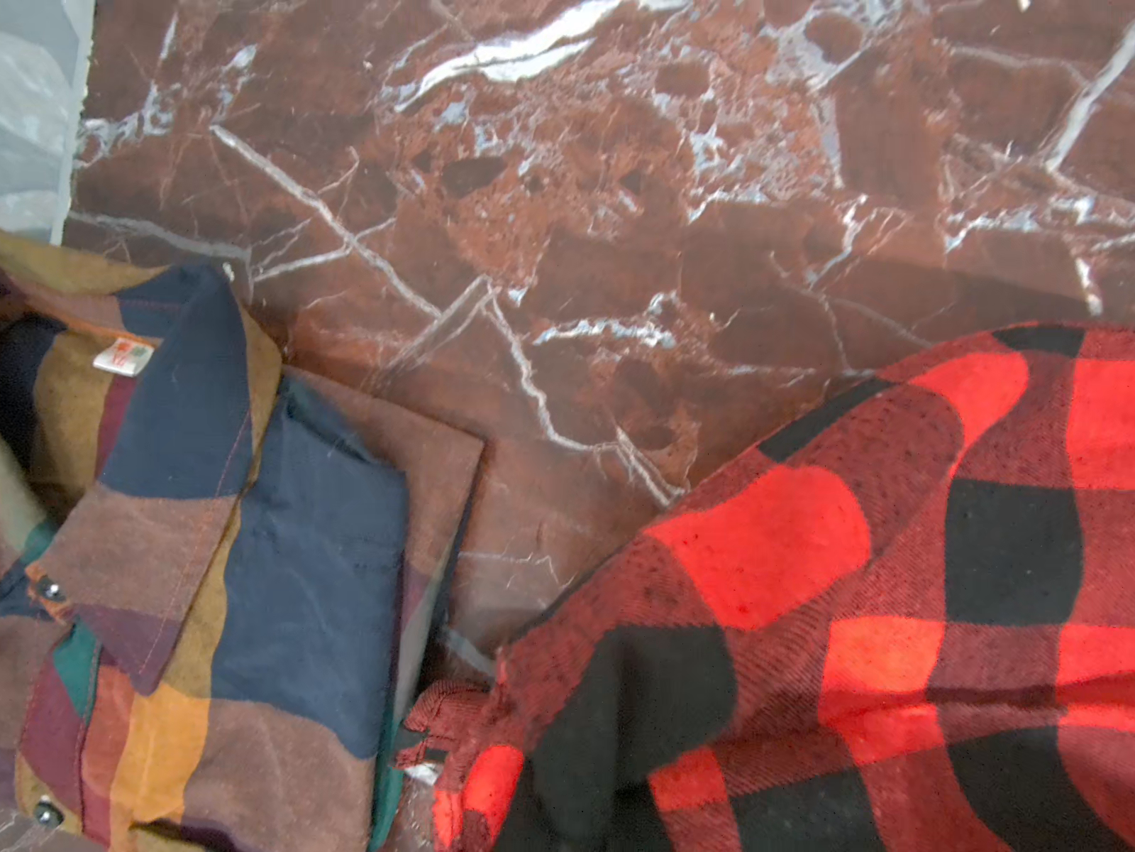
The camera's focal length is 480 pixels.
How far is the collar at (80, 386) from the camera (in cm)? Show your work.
True span ≈ 13.3 cm
Edge pixels: (41, 605), (103, 259)
Apparent span = √((103 − 41)² + (605 − 259)²) = 352 px
Distance = focal length × true span / apparent span = 480 × 13.3 / 352 = 18.1 cm
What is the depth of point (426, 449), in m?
0.18
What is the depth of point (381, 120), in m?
0.20
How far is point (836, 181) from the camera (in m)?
0.17
